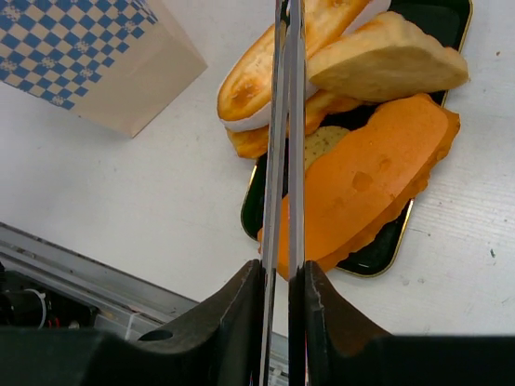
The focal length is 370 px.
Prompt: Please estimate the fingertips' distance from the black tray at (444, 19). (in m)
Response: 0.38 m

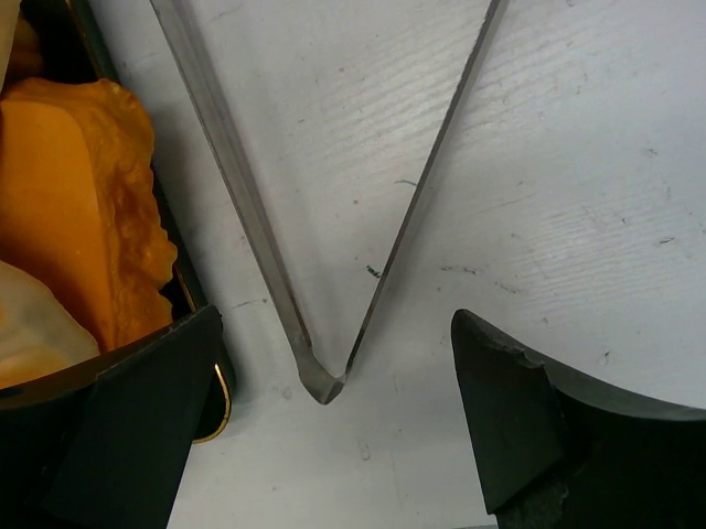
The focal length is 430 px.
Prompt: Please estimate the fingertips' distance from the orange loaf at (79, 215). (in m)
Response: 0.11 m

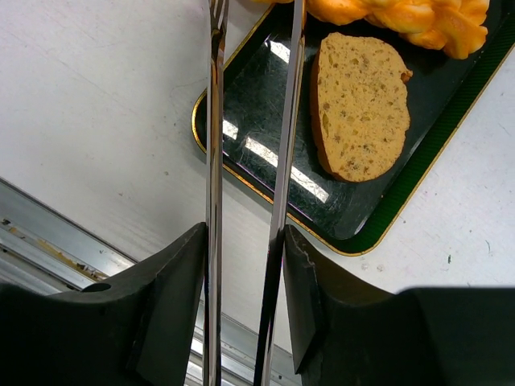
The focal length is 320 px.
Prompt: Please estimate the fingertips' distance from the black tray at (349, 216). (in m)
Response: 0.15 m

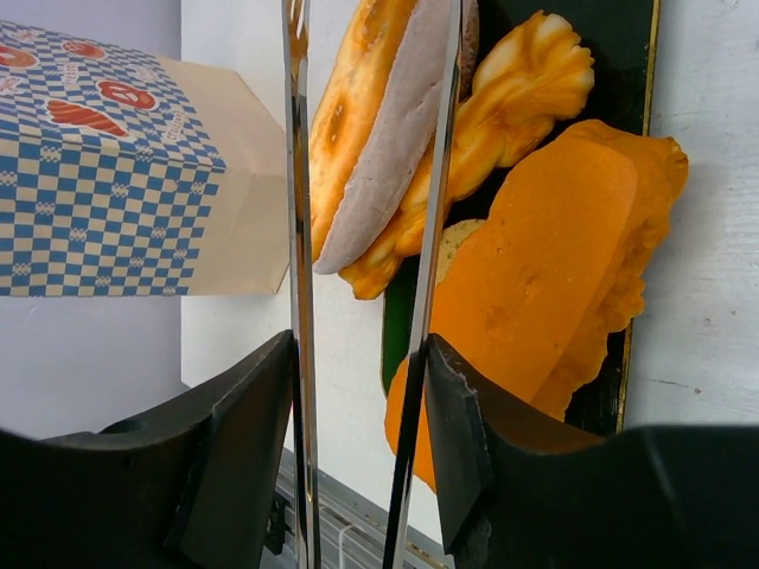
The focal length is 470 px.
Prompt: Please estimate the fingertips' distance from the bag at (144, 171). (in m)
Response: 0.30 m

